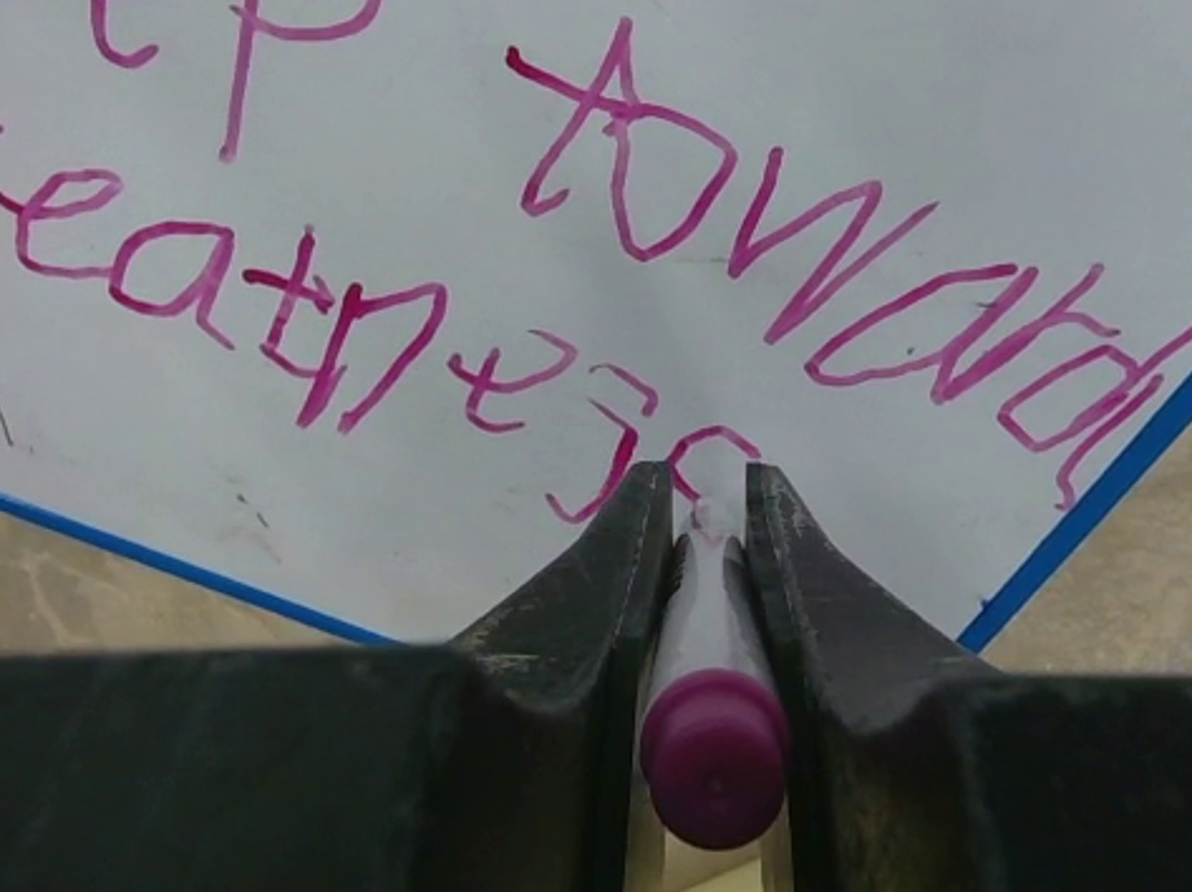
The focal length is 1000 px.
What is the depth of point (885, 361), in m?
0.17
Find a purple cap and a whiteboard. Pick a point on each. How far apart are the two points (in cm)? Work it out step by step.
Purple cap: pixel (714, 742), depth ≈ 7.7 cm
Whiteboard: pixel (424, 137), depth ≈ 16.2 cm
Gap in the image plane ≈ 8.2 cm
Depth gap = 16.2 - 7.7 = 8.5 cm
Straight-line distance = √(gap in the image plane² + depth gap²) = √(8.2² + 8.5²) = 11.8 cm
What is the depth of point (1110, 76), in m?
0.14
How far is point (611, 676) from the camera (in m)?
0.08
